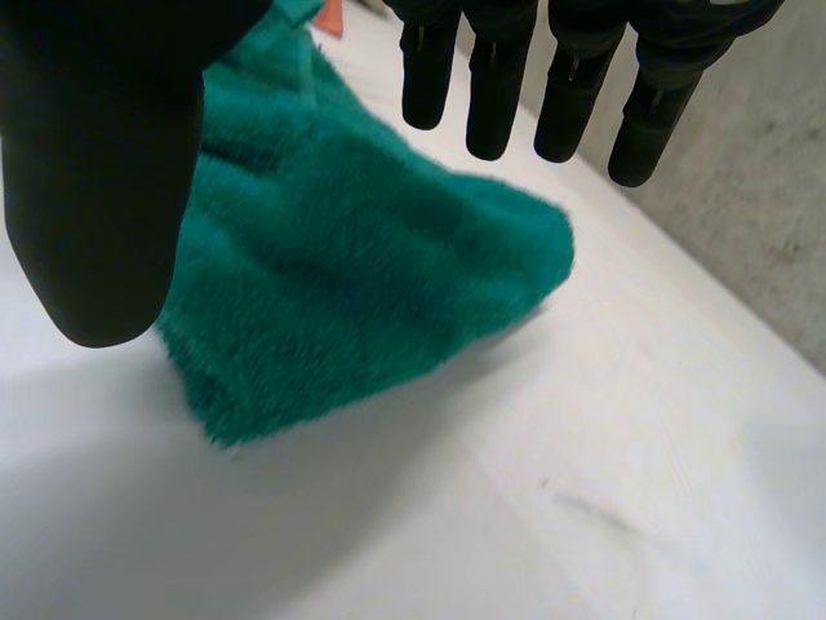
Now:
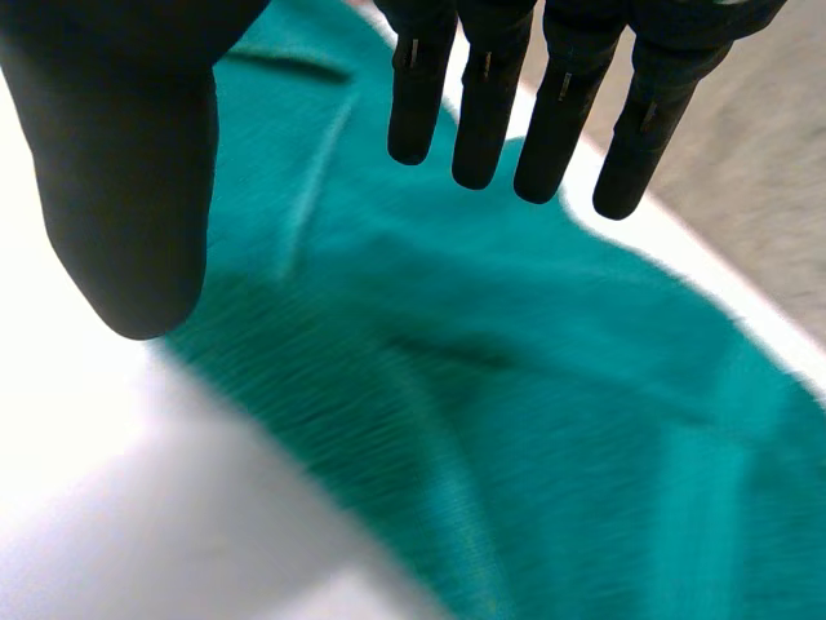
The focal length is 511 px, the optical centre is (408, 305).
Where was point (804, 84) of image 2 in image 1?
[754, 84]
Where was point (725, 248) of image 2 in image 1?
[686, 237]
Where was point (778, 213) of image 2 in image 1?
[733, 204]
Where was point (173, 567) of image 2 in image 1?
[197, 471]
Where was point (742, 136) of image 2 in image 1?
[700, 131]
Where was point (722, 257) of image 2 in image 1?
[682, 246]
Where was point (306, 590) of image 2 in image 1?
[317, 497]
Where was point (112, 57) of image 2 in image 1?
on the gripper
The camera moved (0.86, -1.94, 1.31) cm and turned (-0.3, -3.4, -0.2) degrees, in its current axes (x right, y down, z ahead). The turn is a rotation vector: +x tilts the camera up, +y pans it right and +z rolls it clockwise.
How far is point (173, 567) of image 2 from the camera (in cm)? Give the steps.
In image 1: (197, 471)
Lens distortion: small
With the camera's turn undone = (197, 471) rotated by (0.3, 3.4, 0.2) degrees = (231, 464)
Disparity in y = 464 - 567 = -103 px
Pixels from centre = 464 - 305 = 159 px
Depth = (focal length * move down - pixels from centre * move ahead) / disparity = (511 * (-1.94) - 159 * 1.31) / (-103) = (-991.34 - 208.29) / (-103) = -1199.63 / (-103) = 11.6 cm
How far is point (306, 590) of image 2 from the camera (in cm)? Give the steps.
In image 1: (317, 497)
Lens distortion: small
With the camera's turn undone = (317, 497) rotated by (0.3, 3.4, 0.2) degrees = (347, 492)
Disparity in y = 492 - 590 = -98 px
Pixels from centre = 492 - 305 = 187 px
Depth = (focal length * move down - pixels from centre * move ahead) / disparity = (511 * (-1.94) - 187 * 1.31) / (-98) = (-991.34 - 244.97) / (-98) = -1236.31 / (-98) = 12.6 cm
